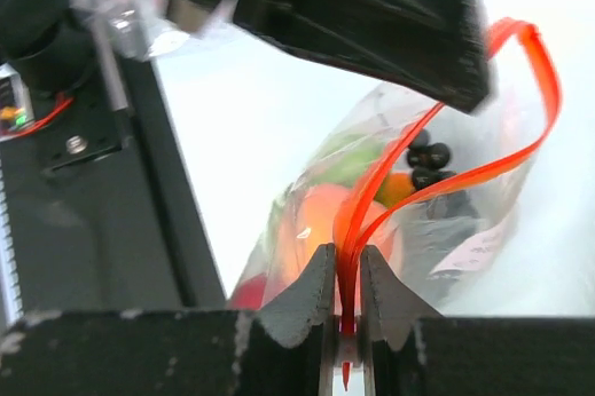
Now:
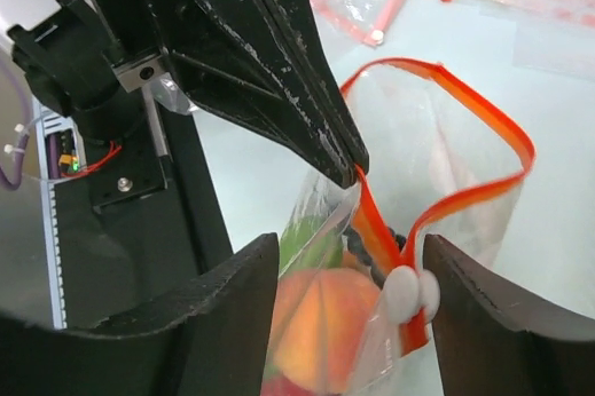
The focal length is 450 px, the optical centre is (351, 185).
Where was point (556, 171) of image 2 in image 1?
[560, 130]
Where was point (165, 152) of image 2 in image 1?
[124, 105]
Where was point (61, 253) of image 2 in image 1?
[10, 222]
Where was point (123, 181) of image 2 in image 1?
[74, 140]
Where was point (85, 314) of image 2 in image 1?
[41, 289]
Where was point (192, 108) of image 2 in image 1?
[156, 52]
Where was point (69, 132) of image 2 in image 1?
[8, 80]
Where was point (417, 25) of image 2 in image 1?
out of view
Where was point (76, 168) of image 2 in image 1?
[20, 124]
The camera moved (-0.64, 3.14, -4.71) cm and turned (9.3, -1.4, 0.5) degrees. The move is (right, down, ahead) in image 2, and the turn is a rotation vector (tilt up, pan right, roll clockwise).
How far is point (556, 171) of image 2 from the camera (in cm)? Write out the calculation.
Same point in image 1: (560, 130)
Lens distortion: small
With the camera's turn undone = (560, 130) rotated by (-9.3, 1.4, -0.5) degrees = (572, 201)
Shift in y = 201 − 171 = 30 px
Pixels from centre = 201 − 185 = 16 px
Depth = (focal length × move down − pixels from centre × move ahead) / shift = (450 × 3.14 − 16 × (-4.71)) / 30 = (1413 − (-75.36)) / 30 = 1488.36 / 30 = 49.6 cm
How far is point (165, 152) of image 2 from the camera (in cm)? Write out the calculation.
Same point in image 1: (124, 105)
Lens distortion: small
With the camera's turn undone = (124, 105) rotated by (-9.3, 1.4, -0.5) degrees = (141, 181)
Shift in y = 181 − 152 = 29 px
Pixels from centre = 181 − 185 = -4 px
Depth = (focal length × move down − pixels from centre × move ahead) / shift = (450 × 3.14 − (-4) × (-4.71)) / 29 = (1413 − 18.84) / 29 = 1394.16 / 29 = 48.1 cm
